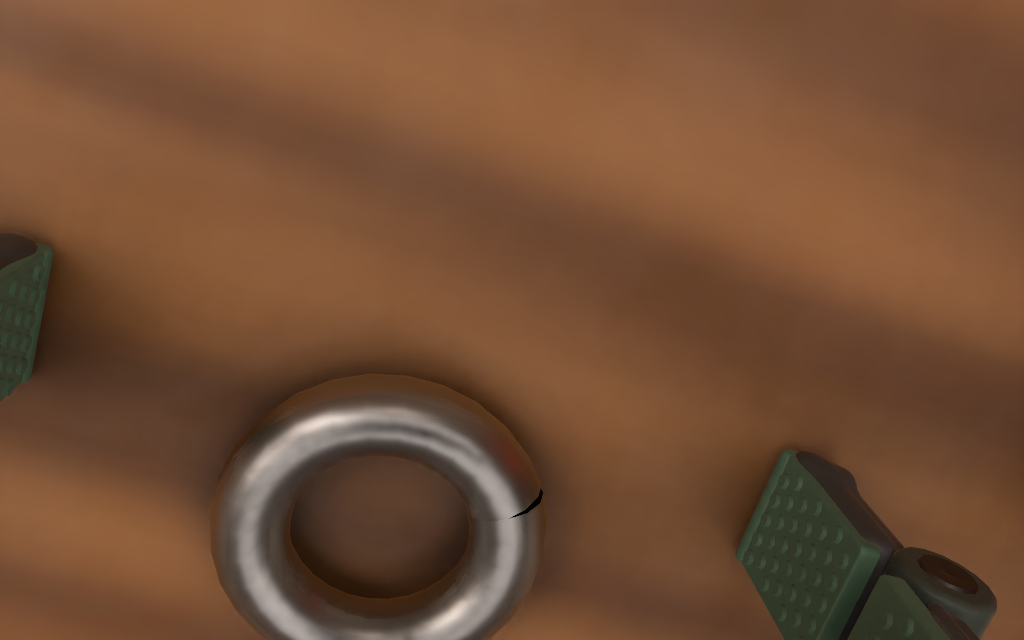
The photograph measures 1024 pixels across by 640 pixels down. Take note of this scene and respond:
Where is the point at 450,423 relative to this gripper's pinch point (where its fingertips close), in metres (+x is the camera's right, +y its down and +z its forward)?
(0.005, -0.001, -0.009)

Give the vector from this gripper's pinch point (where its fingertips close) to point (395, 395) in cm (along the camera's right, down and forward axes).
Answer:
(-0.4, -0.5, -1.0)

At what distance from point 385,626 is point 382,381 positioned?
0.154 feet

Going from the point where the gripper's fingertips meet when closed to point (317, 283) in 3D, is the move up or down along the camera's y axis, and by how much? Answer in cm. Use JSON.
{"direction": "up", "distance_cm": 2.4}

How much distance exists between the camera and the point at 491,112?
15.5 cm

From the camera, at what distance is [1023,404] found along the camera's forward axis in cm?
18.1

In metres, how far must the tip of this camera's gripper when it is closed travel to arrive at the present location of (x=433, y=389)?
0.009

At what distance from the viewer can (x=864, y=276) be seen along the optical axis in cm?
17.0

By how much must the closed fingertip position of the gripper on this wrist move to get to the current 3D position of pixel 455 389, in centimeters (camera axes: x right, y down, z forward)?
(0.5, -0.5, 0.2)

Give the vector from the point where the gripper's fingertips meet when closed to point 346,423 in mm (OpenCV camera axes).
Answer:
(-12, -1, -12)

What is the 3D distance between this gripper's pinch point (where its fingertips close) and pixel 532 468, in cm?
2.1

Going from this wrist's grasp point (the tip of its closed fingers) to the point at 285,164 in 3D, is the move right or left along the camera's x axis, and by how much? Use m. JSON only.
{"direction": "left", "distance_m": 0.021}

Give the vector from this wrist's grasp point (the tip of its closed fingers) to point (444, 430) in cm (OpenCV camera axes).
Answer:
(0.4, 0.1, -1.0)

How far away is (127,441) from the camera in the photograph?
17.0cm

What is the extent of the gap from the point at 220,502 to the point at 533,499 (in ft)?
0.175

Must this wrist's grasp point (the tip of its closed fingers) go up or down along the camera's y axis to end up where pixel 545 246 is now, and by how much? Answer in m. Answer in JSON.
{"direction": "up", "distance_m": 0.030}

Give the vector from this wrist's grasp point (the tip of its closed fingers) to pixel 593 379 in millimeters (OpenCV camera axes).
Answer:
(30, -7, 4)

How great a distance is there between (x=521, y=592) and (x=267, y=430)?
54 millimetres

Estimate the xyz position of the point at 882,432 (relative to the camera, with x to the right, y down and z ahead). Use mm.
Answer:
(70, 21, 181)

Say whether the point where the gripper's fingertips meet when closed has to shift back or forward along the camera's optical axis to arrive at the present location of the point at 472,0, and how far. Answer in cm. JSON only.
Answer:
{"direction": "back", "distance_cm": 2.0}
